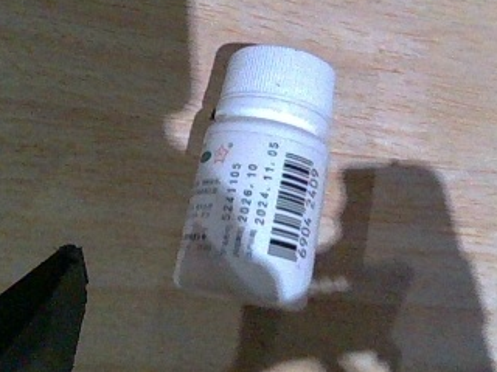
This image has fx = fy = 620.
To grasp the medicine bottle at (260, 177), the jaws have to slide left.
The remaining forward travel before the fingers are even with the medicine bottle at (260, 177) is 3.1 centimetres.
